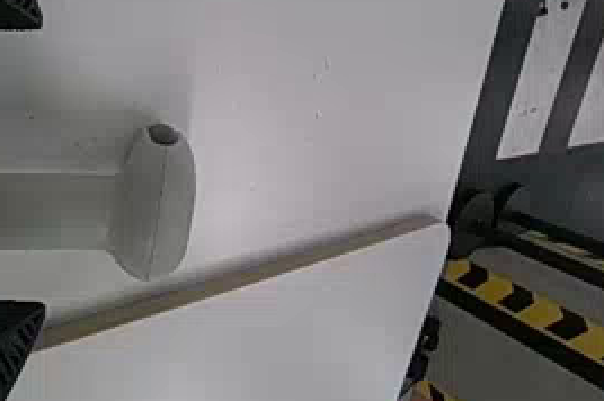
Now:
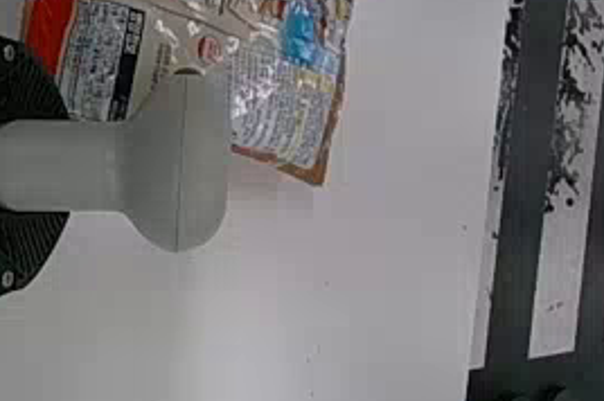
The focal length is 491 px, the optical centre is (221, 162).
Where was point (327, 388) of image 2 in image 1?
[335, 112]
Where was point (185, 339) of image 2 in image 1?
[175, 29]
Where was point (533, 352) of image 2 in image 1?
[501, 153]
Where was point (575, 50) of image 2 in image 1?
out of view
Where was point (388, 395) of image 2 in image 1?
[395, 128]
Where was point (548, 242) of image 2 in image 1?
[535, 47]
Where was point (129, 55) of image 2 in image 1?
out of view
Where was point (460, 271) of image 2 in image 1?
out of view
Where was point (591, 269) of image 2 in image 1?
[570, 75]
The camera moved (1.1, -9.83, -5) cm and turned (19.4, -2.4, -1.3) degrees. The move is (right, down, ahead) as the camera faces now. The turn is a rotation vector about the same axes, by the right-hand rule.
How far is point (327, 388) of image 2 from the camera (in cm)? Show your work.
In image 1: (335, 112)
Lens distortion: small
With the camera's turn undone = (335, 112) rotated by (-19.4, 2.4, 1.3) degrees = (359, 284)
Disparity in y = 284 - 388 = -104 px
Pixels from centre = 284 - 162 = 122 px
Depth = (focal length × move down - pixels from centre × move ahead) / disparity = (491 × (-9.83) - 122 × (-5)) / (-104) = (-4826.53 - (-610)) / (-104) = -4216.53 / (-104) = 40.5 cm
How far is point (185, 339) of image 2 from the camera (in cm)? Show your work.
In image 1: (175, 29)
Lens distortion: small
With the camera's turn undone = (175, 29) rotated by (-19.4, 2.4, 1.3) degrees = (198, 198)
Disparity in y = 198 - 339 = -141 px
Pixels from centre = 198 - 162 = 36 px
Depth = (focal length × move down - pixels from centre × move ahead) / disparity = (491 × (-9.83) - 36 × (-5)) / (-141) = (-4826.53 - (-180)) / (-141) = -4646.53 / (-141) = 33.0 cm
